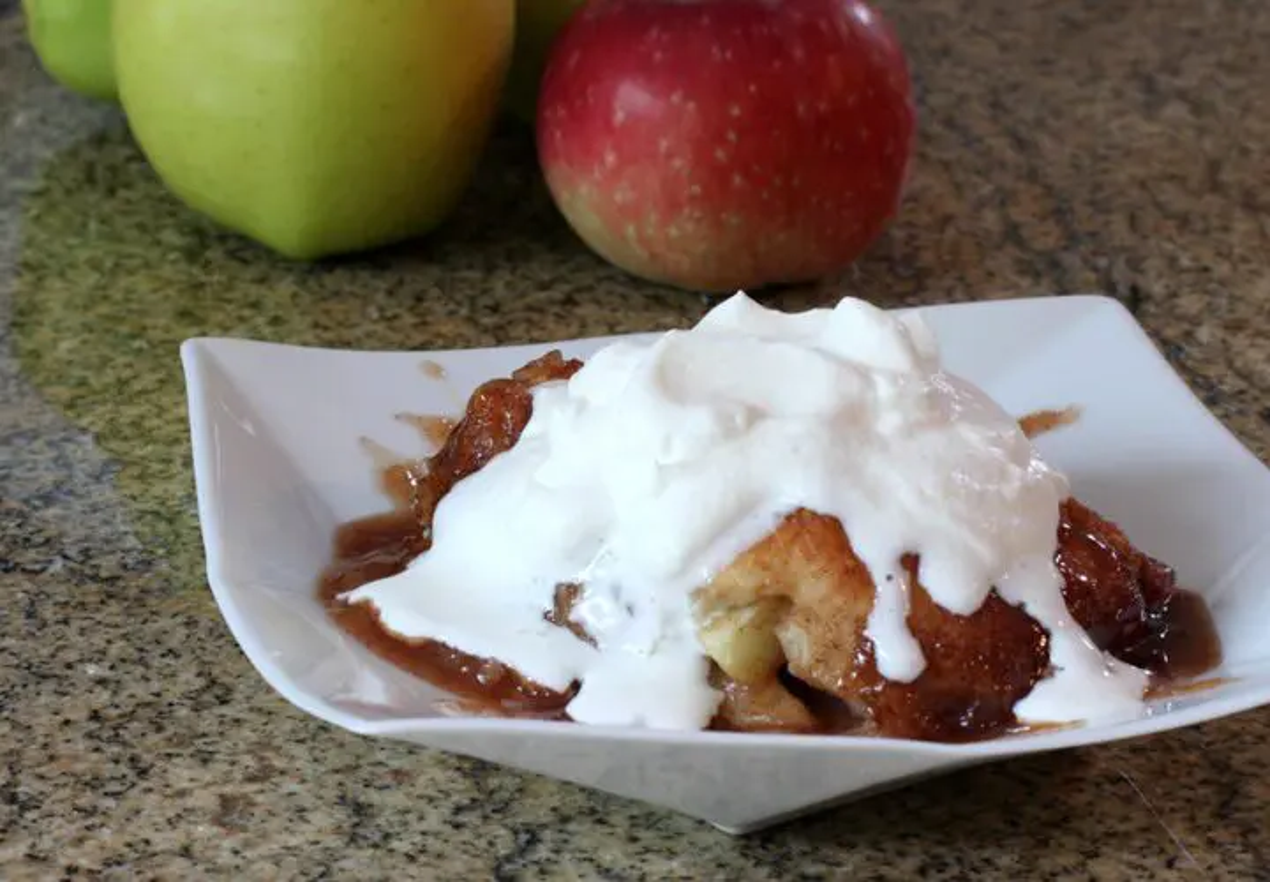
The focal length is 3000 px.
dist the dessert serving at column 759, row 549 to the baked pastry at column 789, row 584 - 0.8 centimetres
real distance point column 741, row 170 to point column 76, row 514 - 16.8 centimetres
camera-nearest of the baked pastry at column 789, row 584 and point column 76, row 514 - the baked pastry at column 789, row 584
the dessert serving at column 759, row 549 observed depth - 49.6 centimetres
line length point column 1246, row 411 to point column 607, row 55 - 16.4 centimetres
